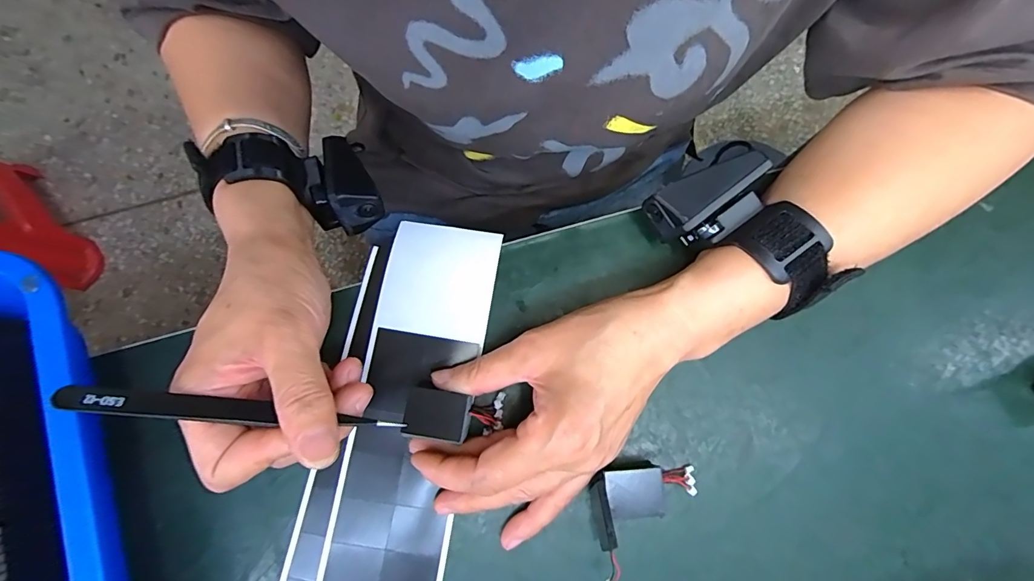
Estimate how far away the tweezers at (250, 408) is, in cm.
19.9
